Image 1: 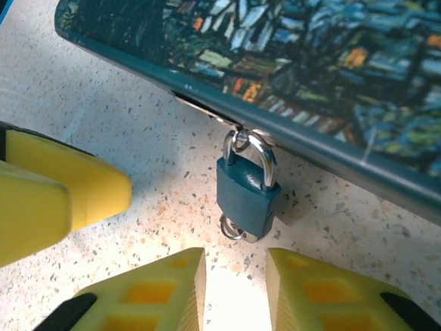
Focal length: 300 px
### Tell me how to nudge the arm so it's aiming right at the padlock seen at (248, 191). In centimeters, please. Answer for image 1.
right 0.4 centimeters and up 1.9 centimeters

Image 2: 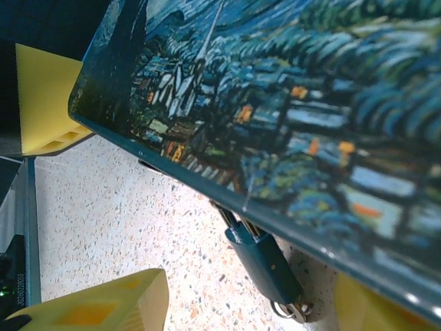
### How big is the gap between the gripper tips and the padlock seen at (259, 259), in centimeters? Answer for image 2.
0.8 centimeters

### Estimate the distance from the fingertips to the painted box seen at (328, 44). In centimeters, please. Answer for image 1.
6.9 centimeters

